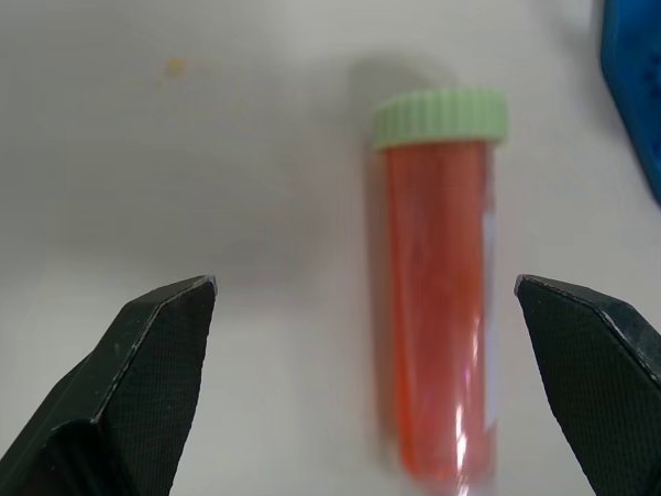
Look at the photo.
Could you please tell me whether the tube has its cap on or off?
The tube has its cap on.
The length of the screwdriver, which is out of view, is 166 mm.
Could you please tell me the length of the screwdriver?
166 mm
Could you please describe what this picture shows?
A tube with a reddish body and a pale green ribbed cap is on a whitish surface between two dark gripper fingers, with part of a blue object at the upper right edge.
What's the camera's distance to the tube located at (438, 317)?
11.7 cm.
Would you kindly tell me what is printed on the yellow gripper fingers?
The gripper fingers are black, not yellow.
